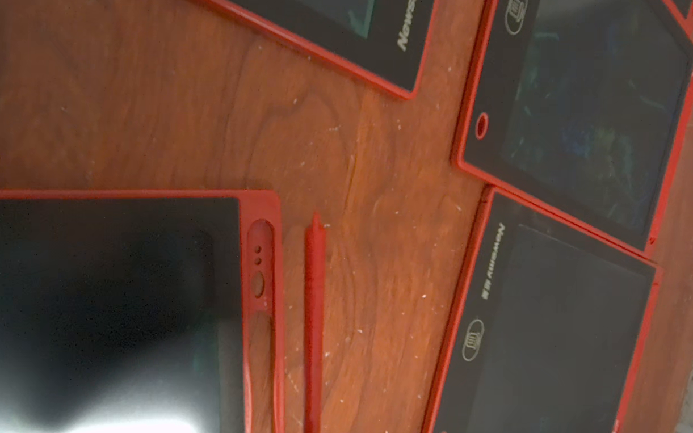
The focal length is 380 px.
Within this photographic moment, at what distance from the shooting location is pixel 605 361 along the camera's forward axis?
281mm

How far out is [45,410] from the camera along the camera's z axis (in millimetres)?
95

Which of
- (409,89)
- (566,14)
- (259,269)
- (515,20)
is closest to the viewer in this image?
(259,269)

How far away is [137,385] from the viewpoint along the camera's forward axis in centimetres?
10.9

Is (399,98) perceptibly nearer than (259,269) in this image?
No

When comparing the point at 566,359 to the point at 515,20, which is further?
the point at 566,359

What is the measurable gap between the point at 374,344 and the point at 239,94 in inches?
4.28

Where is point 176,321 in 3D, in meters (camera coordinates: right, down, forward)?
(-0.054, 0.031, 0.114)

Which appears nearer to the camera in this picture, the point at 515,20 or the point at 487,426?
the point at 515,20

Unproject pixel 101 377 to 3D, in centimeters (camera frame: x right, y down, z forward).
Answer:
(-7.2, 4.4, 10.3)

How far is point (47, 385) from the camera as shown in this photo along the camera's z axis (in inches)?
3.75

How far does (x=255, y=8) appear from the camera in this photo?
122mm

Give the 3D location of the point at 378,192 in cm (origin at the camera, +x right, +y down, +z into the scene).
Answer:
(1.2, -0.8, 15.8)

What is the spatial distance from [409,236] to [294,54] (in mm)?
84

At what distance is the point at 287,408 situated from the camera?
0.140 meters

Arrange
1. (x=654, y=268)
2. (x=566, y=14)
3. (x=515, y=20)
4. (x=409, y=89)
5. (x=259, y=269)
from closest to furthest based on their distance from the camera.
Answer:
1. (x=259, y=269)
2. (x=409, y=89)
3. (x=515, y=20)
4. (x=566, y=14)
5. (x=654, y=268)

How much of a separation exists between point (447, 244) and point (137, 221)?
0.437ft

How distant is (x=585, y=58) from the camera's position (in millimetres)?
225

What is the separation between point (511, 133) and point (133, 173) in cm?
16.9

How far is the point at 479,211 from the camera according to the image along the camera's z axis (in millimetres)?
193

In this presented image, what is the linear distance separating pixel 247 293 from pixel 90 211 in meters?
0.053

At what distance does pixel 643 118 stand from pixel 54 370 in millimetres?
336

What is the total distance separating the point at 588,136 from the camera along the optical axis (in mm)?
235
